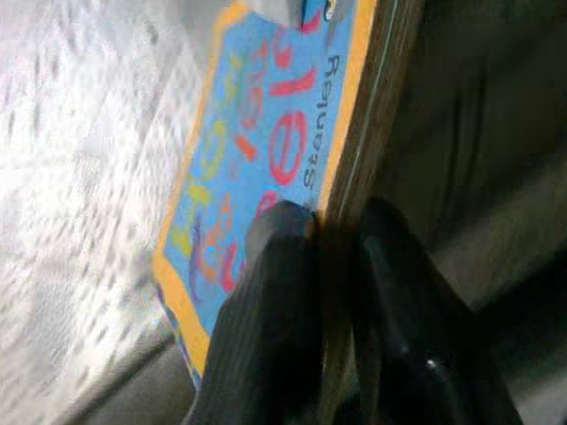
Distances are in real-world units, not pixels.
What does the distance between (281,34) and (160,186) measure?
0.13m

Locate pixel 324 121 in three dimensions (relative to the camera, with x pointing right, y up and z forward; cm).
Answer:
(1.0, 2.1, 9.6)

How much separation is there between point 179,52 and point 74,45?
0.653 ft

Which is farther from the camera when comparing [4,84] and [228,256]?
[4,84]

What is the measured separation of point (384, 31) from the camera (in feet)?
0.24

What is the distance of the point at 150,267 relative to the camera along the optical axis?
222 mm

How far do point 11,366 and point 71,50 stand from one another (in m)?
0.29

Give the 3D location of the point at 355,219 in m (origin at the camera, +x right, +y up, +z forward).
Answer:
(0.014, -0.001, 0.082)

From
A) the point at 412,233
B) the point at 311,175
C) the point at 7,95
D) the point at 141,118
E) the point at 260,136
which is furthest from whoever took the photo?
the point at 7,95

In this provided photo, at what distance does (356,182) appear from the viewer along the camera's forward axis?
0.08 m

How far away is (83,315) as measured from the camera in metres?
0.26

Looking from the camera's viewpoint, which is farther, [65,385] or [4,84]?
[4,84]

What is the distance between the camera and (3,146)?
1.481ft

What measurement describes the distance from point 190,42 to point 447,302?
0.826 feet

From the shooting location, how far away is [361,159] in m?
0.08

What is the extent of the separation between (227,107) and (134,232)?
0.338 feet

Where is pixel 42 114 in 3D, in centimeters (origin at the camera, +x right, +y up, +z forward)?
(-23.5, 9.6, 40.6)

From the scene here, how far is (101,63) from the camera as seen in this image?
1.141 ft

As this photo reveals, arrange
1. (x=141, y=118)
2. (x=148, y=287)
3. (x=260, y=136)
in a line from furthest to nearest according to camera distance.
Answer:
(x=141, y=118) > (x=148, y=287) > (x=260, y=136)

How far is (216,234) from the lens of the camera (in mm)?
169

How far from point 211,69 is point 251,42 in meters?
0.06

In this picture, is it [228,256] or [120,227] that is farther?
[120,227]

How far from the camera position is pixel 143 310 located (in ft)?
0.70
